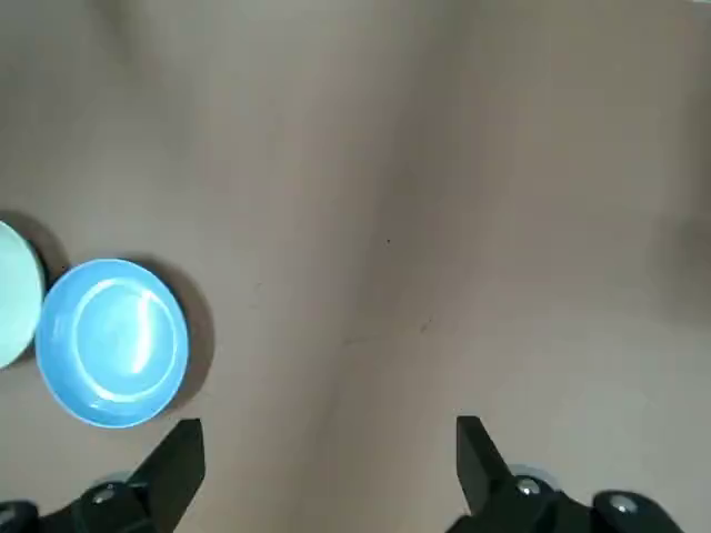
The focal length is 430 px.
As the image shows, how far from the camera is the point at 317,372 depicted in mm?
483

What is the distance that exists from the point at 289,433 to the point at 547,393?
11.18 inches

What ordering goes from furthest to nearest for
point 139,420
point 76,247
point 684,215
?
1. point 76,247
2. point 139,420
3. point 684,215

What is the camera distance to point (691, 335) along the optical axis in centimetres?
41.8

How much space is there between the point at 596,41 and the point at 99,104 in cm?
56.3

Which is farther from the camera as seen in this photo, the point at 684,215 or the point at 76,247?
the point at 76,247

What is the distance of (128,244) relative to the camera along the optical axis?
51.9cm

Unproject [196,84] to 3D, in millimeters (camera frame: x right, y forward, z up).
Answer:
(-188, 499, 215)

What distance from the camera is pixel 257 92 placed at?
0.487 m

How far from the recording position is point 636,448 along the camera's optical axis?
42.8 cm

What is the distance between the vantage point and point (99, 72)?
0.521 meters

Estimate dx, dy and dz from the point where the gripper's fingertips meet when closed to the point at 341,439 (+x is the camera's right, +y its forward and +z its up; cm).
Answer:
(-0.9, 32.4, -13.7)

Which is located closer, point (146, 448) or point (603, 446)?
point (603, 446)

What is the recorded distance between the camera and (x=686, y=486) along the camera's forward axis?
0.422 meters

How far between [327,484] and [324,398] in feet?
0.326

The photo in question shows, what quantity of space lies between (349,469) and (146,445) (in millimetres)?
252

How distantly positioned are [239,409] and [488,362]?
0.287m

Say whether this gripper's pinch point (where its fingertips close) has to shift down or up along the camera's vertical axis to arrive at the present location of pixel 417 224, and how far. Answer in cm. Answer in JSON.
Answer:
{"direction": "up", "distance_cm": 10.1}

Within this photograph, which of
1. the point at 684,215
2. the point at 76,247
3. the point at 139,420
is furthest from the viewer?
the point at 76,247

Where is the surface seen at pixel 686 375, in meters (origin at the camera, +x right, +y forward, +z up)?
(0.323, 0.419, -0.106)

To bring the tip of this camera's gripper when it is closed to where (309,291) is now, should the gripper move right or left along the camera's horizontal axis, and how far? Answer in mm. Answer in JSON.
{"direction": "left", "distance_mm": 45}

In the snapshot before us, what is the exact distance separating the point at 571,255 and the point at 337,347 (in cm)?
26.4

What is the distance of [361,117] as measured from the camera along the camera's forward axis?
18.42 inches

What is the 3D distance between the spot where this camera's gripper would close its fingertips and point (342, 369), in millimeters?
328

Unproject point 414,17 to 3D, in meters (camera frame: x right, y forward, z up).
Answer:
(0.062, 0.456, 0.269)

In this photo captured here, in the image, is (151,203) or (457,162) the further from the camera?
(151,203)

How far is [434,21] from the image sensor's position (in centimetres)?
45.3
